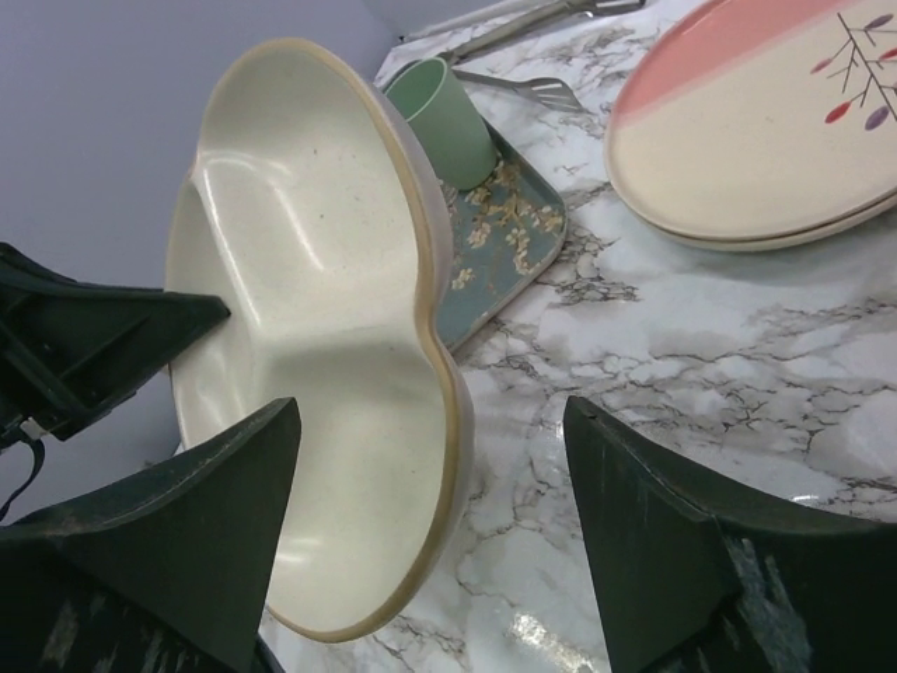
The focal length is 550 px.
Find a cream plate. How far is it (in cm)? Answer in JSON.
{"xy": [310, 223], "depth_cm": 21.6}
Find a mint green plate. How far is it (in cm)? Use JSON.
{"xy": [509, 220], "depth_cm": 48.9}
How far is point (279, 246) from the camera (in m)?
0.22
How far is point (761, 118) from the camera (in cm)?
32.6
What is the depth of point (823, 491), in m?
0.27
